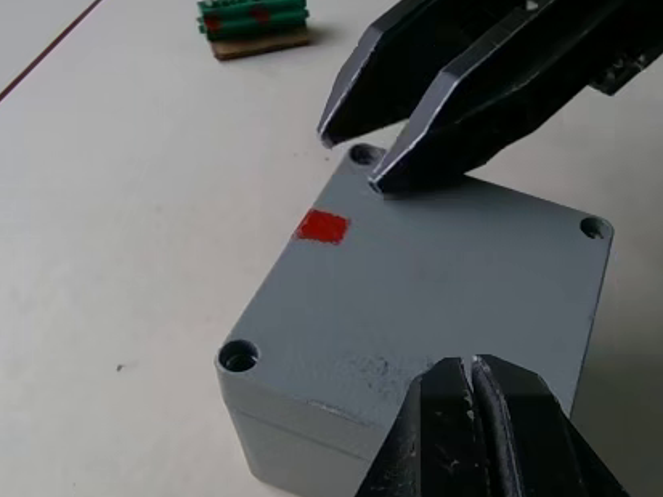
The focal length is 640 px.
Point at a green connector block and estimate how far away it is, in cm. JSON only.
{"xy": [254, 15], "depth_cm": 27.0}
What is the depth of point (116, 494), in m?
0.166
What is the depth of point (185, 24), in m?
0.284
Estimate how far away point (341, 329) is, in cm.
13.4
